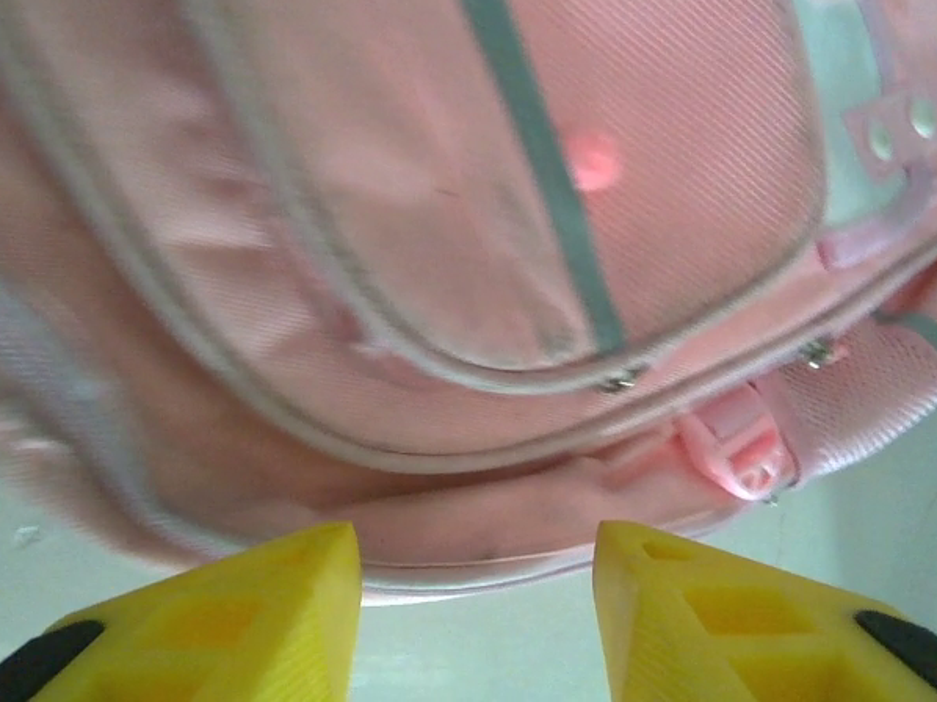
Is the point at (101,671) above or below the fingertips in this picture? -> Below
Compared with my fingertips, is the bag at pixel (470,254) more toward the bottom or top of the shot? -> Top
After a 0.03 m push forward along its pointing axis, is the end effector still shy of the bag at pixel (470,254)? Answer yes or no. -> Yes
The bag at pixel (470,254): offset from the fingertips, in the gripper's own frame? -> Left 0.001 m, up 0.032 m, forward 0.047 m
